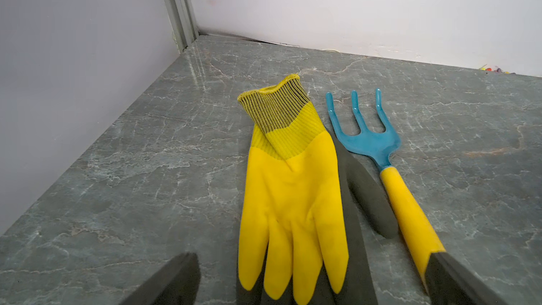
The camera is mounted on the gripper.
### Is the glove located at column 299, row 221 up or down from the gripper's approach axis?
down

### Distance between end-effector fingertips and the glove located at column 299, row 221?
9.1 cm

